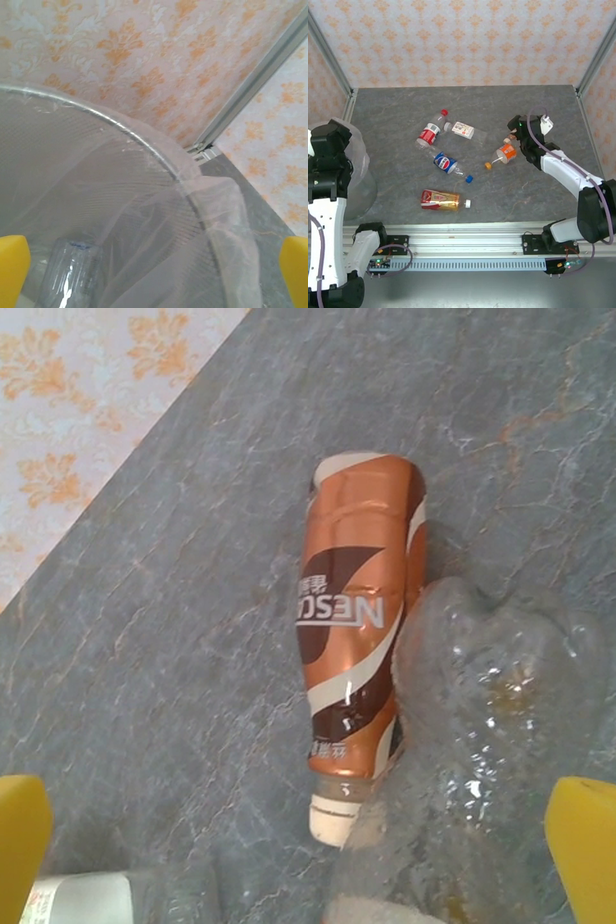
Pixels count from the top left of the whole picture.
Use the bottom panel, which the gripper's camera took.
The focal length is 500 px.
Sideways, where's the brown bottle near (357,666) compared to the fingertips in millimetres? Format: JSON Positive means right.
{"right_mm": 24}
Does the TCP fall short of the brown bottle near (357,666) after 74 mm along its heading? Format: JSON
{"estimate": true}
